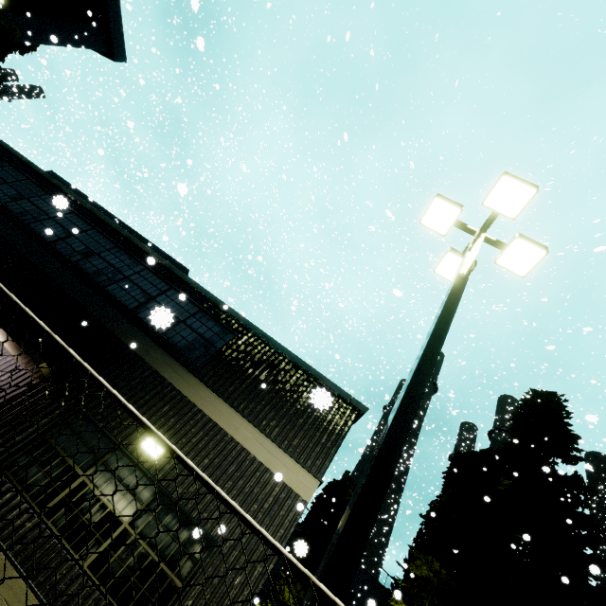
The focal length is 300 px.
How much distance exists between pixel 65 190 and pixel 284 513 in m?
12.8

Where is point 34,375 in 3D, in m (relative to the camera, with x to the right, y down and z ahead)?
(-6.83, 1.84, 7.71)

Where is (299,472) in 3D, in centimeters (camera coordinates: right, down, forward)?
(-7, 367, 658)

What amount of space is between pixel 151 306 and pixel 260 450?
5142 mm

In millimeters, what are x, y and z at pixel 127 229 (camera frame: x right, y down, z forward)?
(-8822, -3686, 15219)

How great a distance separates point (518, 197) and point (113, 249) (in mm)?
11197

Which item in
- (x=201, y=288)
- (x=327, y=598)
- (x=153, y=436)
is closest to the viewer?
(x=327, y=598)

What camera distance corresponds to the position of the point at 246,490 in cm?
609

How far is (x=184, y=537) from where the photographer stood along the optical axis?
546 centimetres

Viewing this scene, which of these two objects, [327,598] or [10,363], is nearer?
[327,598]

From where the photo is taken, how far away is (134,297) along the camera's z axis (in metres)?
8.87

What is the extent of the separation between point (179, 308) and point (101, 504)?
496 cm

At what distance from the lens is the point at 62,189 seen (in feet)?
36.4

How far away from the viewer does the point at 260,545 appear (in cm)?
554

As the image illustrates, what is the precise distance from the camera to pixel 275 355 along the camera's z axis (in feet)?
28.0

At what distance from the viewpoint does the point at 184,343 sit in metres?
8.23

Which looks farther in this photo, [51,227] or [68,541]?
[51,227]

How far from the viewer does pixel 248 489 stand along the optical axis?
6117 millimetres

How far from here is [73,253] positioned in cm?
945

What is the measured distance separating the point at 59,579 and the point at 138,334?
4.74 metres

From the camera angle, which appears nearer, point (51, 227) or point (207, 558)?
point (207, 558)

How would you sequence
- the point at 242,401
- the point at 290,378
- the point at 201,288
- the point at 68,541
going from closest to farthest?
the point at 68,541 < the point at 242,401 < the point at 290,378 < the point at 201,288

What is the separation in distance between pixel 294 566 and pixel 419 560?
869cm
